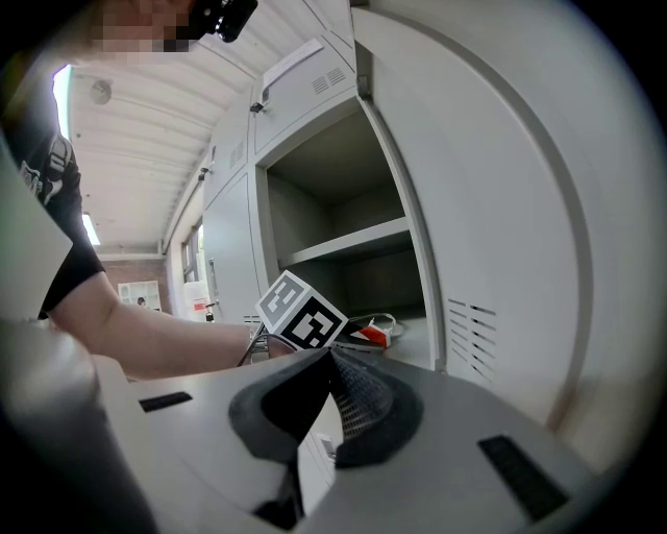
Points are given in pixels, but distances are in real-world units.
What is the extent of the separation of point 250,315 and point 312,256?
0.182m

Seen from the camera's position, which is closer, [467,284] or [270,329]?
[467,284]

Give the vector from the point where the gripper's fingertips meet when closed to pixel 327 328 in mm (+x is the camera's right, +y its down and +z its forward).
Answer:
(1, 15, 66)

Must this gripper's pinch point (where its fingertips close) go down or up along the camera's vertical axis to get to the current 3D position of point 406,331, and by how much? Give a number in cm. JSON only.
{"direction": "down", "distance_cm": 8.0}

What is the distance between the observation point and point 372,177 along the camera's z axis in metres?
0.456

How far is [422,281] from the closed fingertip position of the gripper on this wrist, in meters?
0.120

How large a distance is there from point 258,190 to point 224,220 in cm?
14.3

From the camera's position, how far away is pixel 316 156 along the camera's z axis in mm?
303

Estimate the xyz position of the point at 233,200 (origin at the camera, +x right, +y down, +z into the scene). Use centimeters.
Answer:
(-23.4, -16.0, 31.9)

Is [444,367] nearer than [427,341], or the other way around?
[444,367]

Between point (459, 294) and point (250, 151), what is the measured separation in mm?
456

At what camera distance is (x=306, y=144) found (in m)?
0.257

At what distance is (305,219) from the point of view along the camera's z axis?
1.435ft

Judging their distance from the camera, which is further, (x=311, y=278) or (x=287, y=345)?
(x=311, y=278)

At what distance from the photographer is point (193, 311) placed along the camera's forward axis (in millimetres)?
1058

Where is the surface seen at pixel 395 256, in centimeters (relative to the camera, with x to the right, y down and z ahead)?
(22.1, -4.4, 53.4)

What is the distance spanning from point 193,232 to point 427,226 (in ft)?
11.363

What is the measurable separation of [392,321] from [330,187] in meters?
0.434

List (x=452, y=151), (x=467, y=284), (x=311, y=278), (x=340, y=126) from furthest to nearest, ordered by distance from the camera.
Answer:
(x=311, y=278)
(x=340, y=126)
(x=467, y=284)
(x=452, y=151)

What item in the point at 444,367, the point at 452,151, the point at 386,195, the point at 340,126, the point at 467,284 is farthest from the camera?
the point at 386,195

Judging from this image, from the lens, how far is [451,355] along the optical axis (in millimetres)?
132

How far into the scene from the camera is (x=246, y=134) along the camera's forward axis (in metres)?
0.305

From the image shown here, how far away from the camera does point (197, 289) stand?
113.9 cm

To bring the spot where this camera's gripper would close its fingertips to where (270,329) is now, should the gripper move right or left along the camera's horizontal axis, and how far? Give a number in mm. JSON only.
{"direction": "left", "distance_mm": 58}

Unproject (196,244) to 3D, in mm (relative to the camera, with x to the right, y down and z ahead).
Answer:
(-2395, -418, 2231)

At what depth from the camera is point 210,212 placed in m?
0.391

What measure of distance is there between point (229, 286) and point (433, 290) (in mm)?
399
